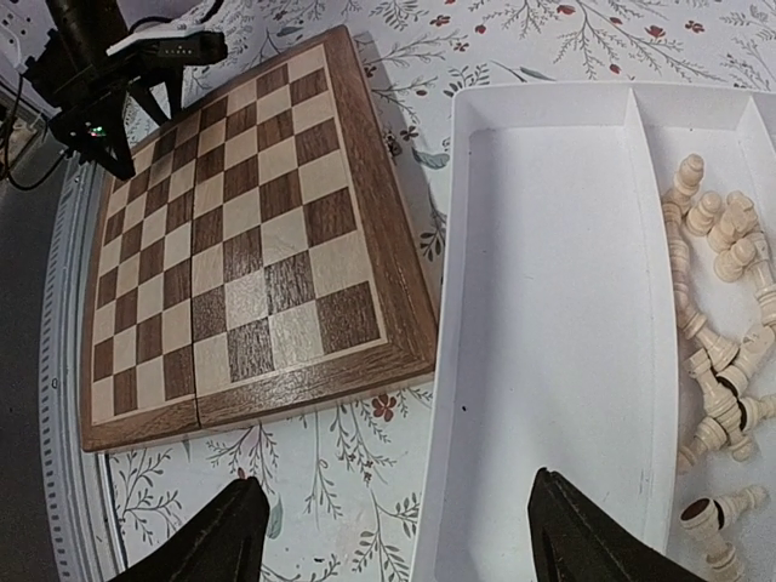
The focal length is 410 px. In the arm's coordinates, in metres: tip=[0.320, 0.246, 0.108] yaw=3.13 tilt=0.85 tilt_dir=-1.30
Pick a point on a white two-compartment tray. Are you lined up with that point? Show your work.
White two-compartment tray: at (561, 376)
Going straight down, the gripper lands at: (460, 468)
Offset right in the image ~ 0.053 m
Offset up in the image ~ 0.041 m
Image right, in the arm's axes = (cos(yaw), sin(yaw)) = (cos(3.13), sin(3.13)) = (-1.000, 0.012)
Image up, in the arm's axes = (-sin(yaw), cos(yaw)) = (-0.012, -1.000)
Move = offset right * image right + offset up * image up = 0.053 * (-1.000, 0.012) + 0.041 * (-0.012, -1.000) = (-0.053, -0.040) m
Target = tip + move = (0.320, 0.246) + (-0.053, -0.040) = (0.267, 0.206) m
Distance to move = sqrt((-0.053)**2 + (-0.040)**2) = 0.066 m
Lined up (within 0.02 m)? 0.066 >= 0.02, so no
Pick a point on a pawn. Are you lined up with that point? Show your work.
Pawn: at (701, 217)
Going straight down, the gripper lands at: (460, 468)
Offset right in the image ~ 0.142 m
Offset up in the image ~ 0.108 m
Image right, in the arm's axes = (cos(yaw), sin(yaw)) = (cos(3.13), sin(3.13)) = (-1.000, 0.012)
Image up, in the arm's axes = (-sin(yaw), cos(yaw)) = (-0.012, -1.000)
Move = offset right * image right + offset up * image up = 0.142 * (-1.000, 0.012) + 0.108 * (-0.012, -1.000) = (-0.143, -0.106) m
Target = tip + move = (0.320, 0.246) + (-0.143, -0.106) = (0.177, 0.140) m
Distance to move = sqrt((-0.143)**2 + (-0.106)**2) = 0.178 m
Lined up (within 0.02 m)? 0.178 >= 0.02, so no
